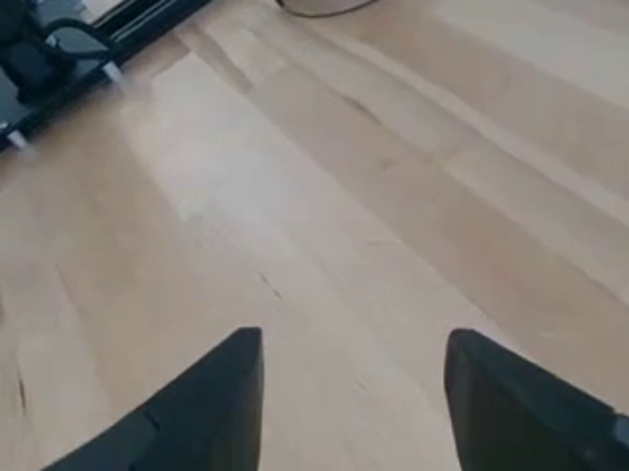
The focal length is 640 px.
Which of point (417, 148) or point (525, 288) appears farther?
point (417, 148)

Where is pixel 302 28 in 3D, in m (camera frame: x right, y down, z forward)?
(-0.010, -0.172, 0.537)

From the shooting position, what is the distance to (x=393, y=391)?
30.6 centimetres

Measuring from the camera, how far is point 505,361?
9.1 centimetres

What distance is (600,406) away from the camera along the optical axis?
0.250 feet

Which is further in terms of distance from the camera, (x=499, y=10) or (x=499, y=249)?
(x=499, y=10)

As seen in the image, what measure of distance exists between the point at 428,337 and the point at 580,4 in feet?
0.85

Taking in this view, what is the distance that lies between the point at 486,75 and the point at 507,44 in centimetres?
3.1

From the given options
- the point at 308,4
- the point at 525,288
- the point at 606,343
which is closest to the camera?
the point at 606,343

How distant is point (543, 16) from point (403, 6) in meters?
0.11

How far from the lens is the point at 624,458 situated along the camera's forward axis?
0.211ft

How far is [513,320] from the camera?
306mm

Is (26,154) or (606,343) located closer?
(606,343)

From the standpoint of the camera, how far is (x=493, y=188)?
36.0 centimetres

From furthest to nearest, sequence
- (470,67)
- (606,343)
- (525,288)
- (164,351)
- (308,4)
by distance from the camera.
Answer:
(308,4) → (470,67) → (164,351) → (525,288) → (606,343)

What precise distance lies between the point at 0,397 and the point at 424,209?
0.959 feet

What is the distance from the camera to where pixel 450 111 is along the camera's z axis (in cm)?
41.1

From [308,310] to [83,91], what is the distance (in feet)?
1.21

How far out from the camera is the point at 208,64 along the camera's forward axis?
21.96 inches

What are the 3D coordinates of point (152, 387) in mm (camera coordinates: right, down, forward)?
(-93, 87, 361)

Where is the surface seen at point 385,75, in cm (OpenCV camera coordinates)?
(5.0, -11.3, 45.8)

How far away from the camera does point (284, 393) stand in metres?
0.33

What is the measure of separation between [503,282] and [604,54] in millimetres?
172
